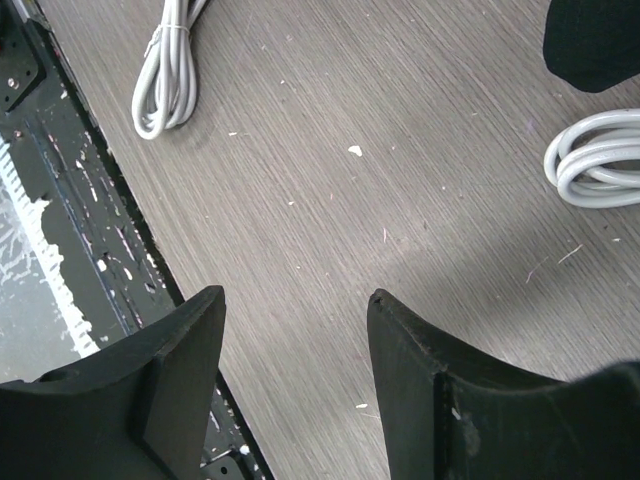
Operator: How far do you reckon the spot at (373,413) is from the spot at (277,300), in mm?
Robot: 109 mm
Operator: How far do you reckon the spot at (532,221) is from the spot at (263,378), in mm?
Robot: 225 mm
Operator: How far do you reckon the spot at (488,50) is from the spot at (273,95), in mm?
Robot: 156 mm
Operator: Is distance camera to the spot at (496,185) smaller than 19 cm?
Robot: nope
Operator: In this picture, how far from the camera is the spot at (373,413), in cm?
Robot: 30.9 cm
